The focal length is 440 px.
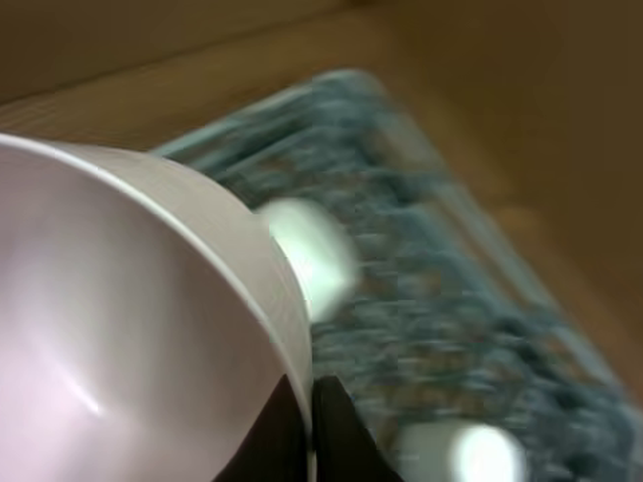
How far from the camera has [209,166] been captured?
43.4 centimetres

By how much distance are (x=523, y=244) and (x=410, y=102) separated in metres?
0.241

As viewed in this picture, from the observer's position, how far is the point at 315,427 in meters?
0.072

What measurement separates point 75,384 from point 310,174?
375 mm

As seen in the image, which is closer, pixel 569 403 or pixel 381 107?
pixel 569 403

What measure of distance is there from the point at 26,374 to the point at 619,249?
0.615 m

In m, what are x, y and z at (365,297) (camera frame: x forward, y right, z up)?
(0.460, 0.046, -0.060)

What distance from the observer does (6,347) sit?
0.122m

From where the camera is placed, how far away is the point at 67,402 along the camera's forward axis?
126 mm

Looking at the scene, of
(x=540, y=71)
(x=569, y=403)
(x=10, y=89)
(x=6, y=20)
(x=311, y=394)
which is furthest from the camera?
(x=540, y=71)

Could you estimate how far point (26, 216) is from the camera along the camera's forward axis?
0.115m

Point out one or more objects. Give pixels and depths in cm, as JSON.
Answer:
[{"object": "white bowl", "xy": [58, 308], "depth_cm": 12.9}]

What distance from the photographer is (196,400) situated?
0.130m

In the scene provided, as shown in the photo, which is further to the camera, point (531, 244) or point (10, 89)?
point (531, 244)

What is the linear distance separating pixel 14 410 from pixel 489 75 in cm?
58.1

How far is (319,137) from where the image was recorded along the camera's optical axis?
50.0cm

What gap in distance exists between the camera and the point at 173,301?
0.130 meters

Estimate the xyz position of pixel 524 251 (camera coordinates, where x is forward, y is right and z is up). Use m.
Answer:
(0.581, 0.268, -0.013)
